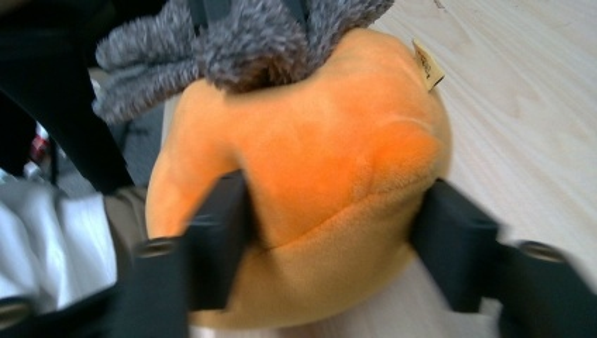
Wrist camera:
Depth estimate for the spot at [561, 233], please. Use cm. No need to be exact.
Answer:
15 centimeters from the camera.
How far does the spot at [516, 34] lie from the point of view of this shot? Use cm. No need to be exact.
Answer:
It's 25 centimeters away.
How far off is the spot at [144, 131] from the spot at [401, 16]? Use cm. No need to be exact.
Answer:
approx 120 centimeters
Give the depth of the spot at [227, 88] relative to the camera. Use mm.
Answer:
The spot at [227, 88] sits about 105 millimeters away.
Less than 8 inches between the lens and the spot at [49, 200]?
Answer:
nope
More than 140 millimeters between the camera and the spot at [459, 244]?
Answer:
nope
